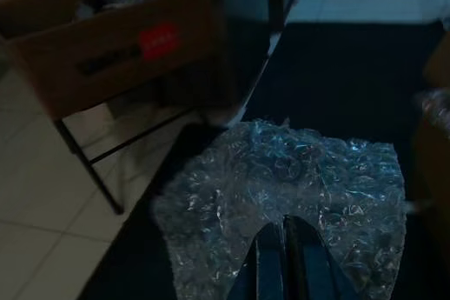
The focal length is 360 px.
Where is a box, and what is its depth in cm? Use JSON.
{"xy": [97, 41], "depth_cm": 79.4}
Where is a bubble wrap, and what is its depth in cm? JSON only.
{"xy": [264, 171], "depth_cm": 13.5}
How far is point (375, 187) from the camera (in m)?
0.13
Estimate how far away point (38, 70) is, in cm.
77.6
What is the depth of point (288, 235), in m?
0.09
